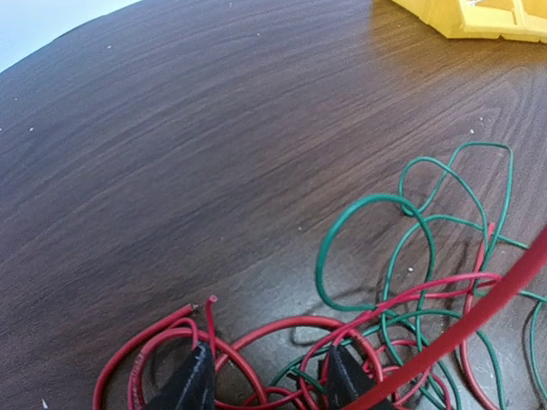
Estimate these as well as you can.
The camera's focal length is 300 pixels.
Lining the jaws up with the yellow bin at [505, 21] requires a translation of 10 in right and 7 in up.
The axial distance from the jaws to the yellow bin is 9 in.
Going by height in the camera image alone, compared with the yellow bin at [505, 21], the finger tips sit lower.
